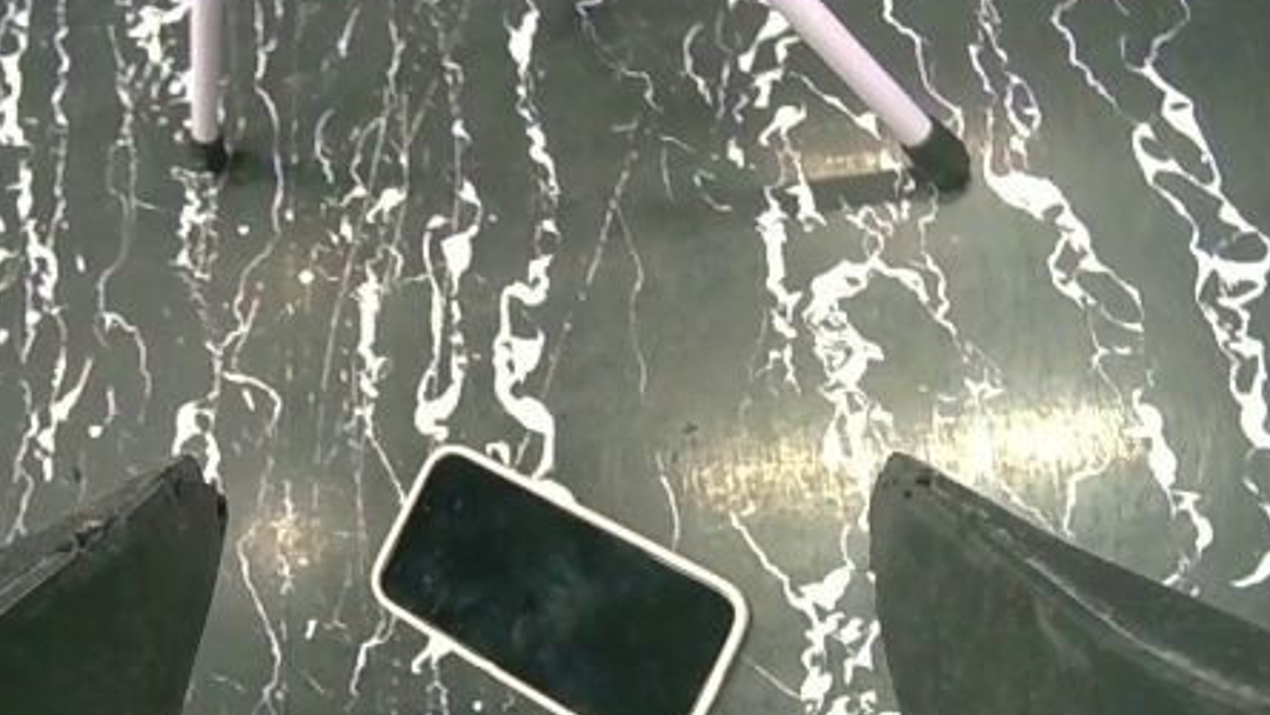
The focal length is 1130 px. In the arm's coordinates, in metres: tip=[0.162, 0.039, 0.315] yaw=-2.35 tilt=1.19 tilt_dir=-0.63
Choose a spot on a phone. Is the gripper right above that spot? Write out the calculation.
Phone: at (579, 610)
Where the gripper would land: (824, 610)
Offset right in the image ≈ -0.095 m
Offset up in the image ≈ 0.001 m
Image right, in the arm's axes = (cos(yaw), sin(yaw)) = (cos(-2.35), sin(-2.35)) = (-0.703, -0.711)
Image up, in the arm's axes = (-sin(yaw), cos(yaw)) = (0.711, -0.703)
Move = offset right × image right + offset up × image up = -0.095 × (-0.703, -0.711) + 0.001 × (0.711, -0.703) = (0.067, 0.067) m
Goal = tip + move = (0.162, 0.039) + (0.067, 0.067) = (0.229, 0.106) m
Length of the move = √(0.067² + 0.067²) = 0.095 m
Lined up (within 0.02 m)? 0.095 ≥ 0.02, so no
